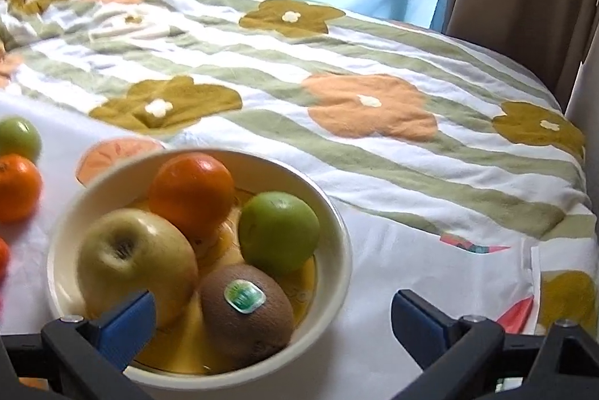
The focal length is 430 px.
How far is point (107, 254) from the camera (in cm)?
21.8
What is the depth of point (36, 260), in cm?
28.6
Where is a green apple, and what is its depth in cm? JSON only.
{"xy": [130, 252], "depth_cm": 22.1}
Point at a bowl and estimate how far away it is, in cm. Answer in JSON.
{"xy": [117, 188], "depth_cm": 31.5}
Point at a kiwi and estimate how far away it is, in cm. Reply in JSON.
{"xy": [257, 334], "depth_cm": 21.7}
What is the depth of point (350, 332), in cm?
26.1
